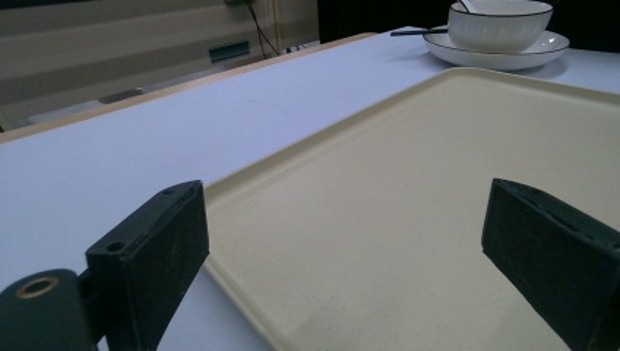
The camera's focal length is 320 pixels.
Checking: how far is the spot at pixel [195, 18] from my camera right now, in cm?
approximately 125.8cm
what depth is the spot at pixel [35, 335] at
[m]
approximately 0.047m
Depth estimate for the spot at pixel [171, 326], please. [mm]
approximately 147mm
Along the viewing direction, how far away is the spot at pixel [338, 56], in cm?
approximately 49.3cm
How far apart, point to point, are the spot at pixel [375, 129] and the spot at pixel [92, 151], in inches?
approximately 10.1in
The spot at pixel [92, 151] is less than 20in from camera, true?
yes
